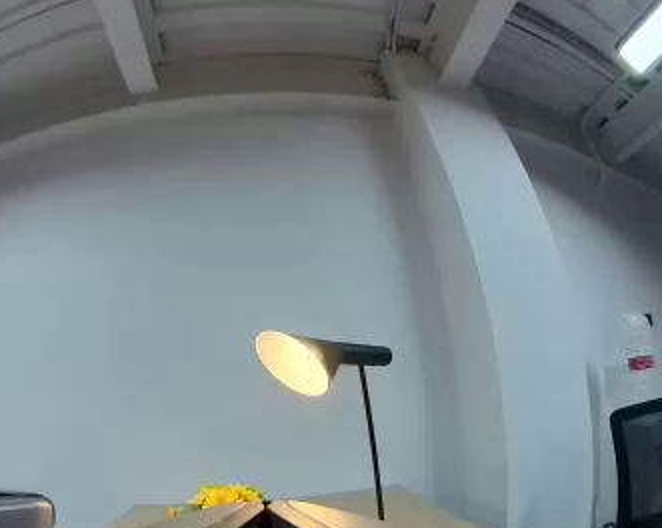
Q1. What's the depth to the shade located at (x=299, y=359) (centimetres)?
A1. 49.7 centimetres

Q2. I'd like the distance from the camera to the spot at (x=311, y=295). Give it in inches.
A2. 47.5 inches

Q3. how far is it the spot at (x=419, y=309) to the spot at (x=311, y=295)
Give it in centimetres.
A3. 46.1 centimetres

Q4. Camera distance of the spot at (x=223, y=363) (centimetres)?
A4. 100.7 centimetres

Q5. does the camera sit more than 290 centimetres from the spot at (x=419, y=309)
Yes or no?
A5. no

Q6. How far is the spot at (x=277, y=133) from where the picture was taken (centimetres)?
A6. 158.1 centimetres

